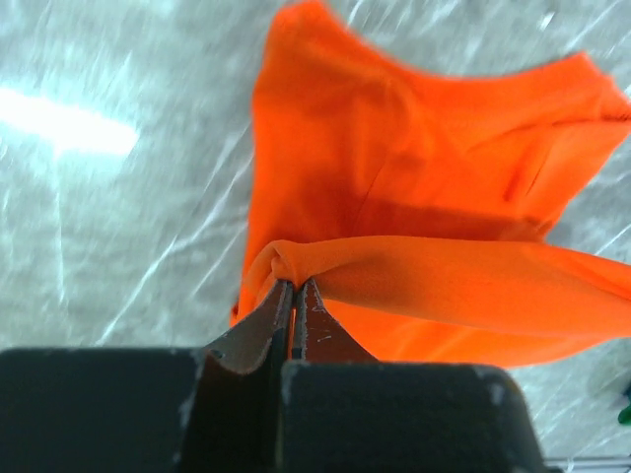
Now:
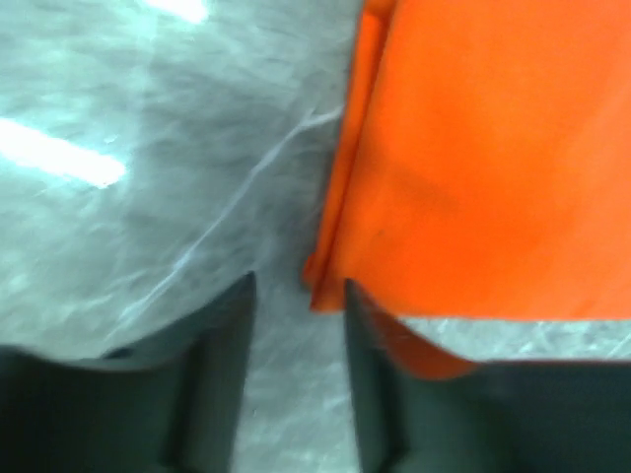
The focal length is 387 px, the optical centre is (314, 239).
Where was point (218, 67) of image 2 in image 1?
[105, 227]
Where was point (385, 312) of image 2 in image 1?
on the gripper
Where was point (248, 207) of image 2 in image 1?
[145, 296]
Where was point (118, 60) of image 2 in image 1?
[43, 234]
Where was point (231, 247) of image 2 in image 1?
[139, 319]
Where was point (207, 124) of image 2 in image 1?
[106, 257]
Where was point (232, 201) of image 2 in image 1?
[133, 295]
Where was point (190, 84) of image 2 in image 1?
[90, 239]
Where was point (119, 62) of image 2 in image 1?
[44, 235]
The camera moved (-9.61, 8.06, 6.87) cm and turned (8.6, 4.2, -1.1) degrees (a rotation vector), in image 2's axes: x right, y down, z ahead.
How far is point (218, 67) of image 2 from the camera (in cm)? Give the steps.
Same point in image 1: (105, 227)
Lens distortion: small
Without the rotation = (105, 227) rotated by (-8.6, -4.2, 1.1) degrees = (65, 282)
Shift in y = 282 − 67 = 215 px
Pixels from centre = 282 − 239 = 43 px
Depth = (focal length × move down − pixels from centre × move ahead) / shift = (387 × 8.06 − 43 × 6.87) / 215 = (3119.22 − 295.41) / 215 = 2823.81 / 215 = 13.1 cm
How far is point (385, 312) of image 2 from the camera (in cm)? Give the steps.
Same point in image 1: it moves with the camera, so can't triangulate
Depth ≈ 10.6 cm
